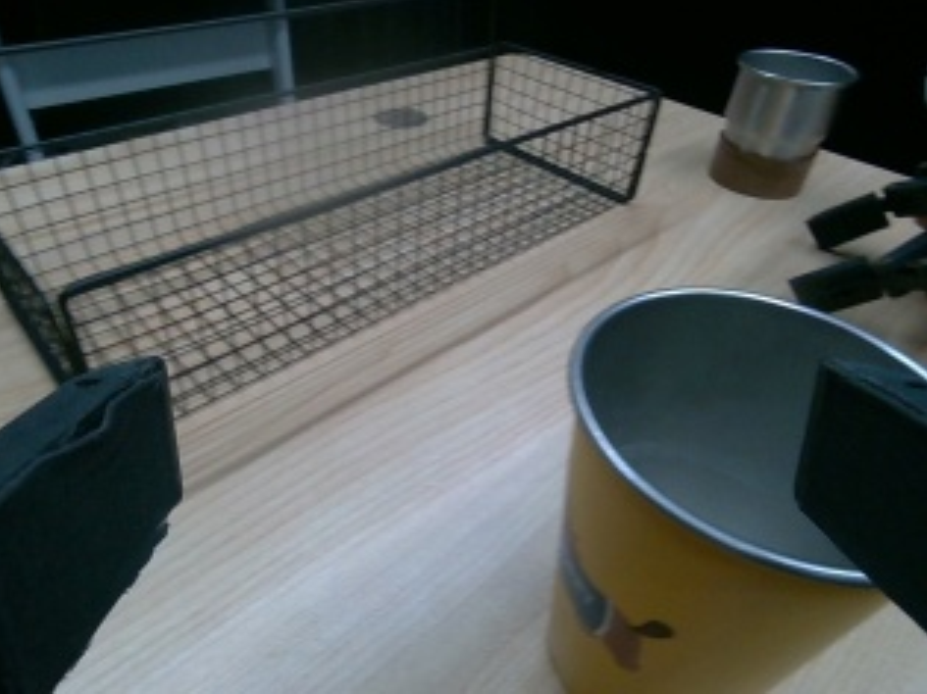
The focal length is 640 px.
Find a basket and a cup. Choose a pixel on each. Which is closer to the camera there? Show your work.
Basket: pixel (331, 201), depth ≈ 26.9 cm
Cup: pixel (790, 86), depth ≈ 41.9 cm
Compare the depths: 26.9 < 41.9
Closer: basket
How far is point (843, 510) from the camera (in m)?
0.081
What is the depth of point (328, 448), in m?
0.270
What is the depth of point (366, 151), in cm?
50.8
